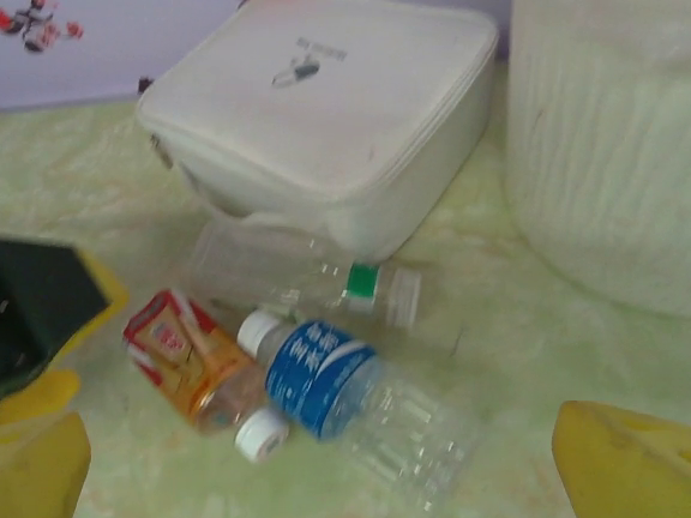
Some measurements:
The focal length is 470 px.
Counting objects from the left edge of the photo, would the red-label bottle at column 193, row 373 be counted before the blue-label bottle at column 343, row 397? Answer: yes
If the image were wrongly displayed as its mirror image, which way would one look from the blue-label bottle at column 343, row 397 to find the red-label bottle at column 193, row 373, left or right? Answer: right
